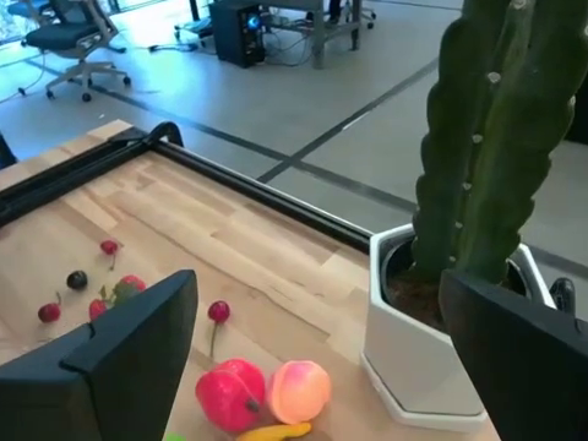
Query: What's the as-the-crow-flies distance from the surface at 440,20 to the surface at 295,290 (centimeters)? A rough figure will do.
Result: 465 centimeters
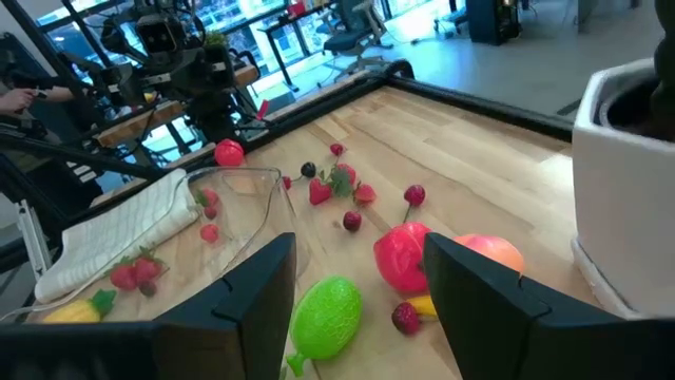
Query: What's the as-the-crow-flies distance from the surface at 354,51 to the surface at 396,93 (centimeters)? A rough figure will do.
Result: 345 centimeters
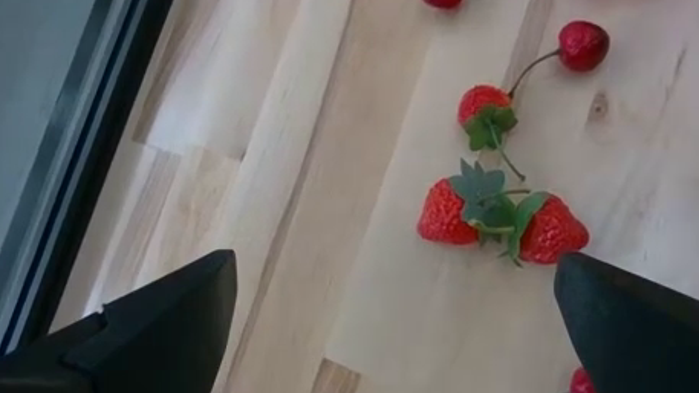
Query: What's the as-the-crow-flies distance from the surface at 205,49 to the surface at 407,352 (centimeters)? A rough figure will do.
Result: 22 centimeters
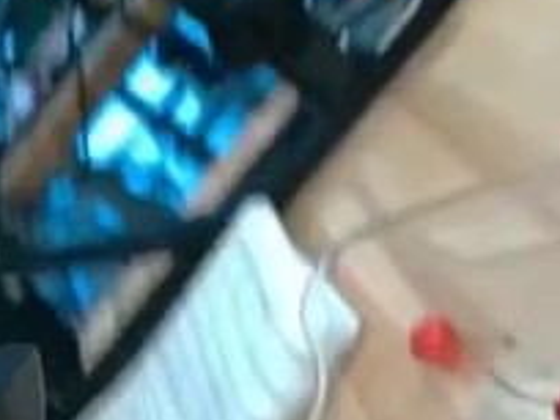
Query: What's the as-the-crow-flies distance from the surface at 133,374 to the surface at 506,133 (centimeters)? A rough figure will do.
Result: 33 centimeters
